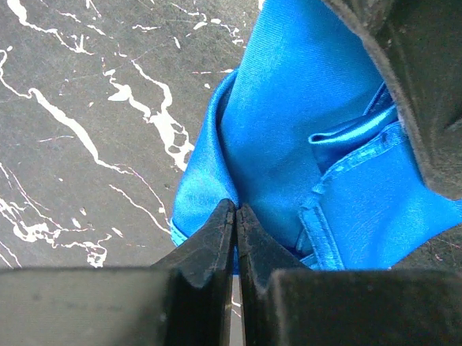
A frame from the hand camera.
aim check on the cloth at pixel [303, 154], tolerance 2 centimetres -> No
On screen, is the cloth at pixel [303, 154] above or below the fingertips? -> Above
